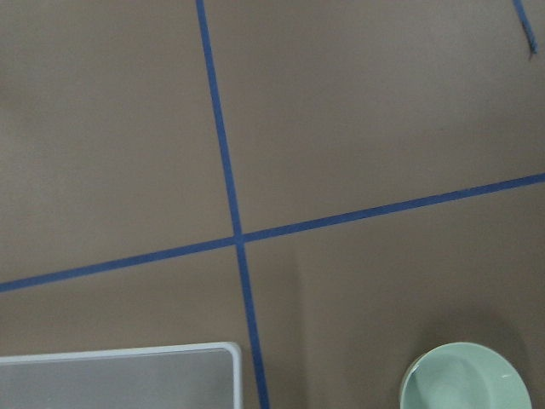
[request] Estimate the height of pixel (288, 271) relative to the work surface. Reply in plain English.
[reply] It's 0 centimetres up.
